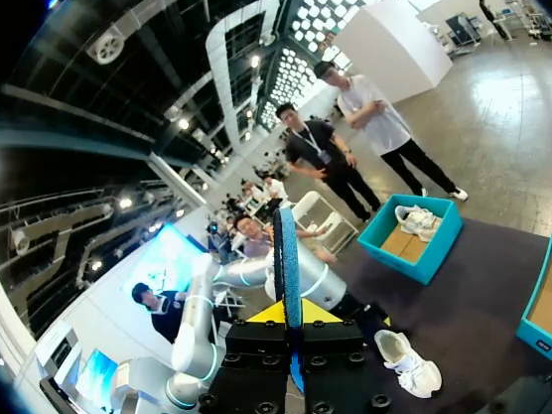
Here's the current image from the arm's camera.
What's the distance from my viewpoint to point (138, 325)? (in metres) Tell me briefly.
Depth: 2.33 m.
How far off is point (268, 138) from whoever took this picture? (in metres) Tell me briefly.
6.67 m or so.
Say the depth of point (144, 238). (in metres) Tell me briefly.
Roughly 5.34 m.
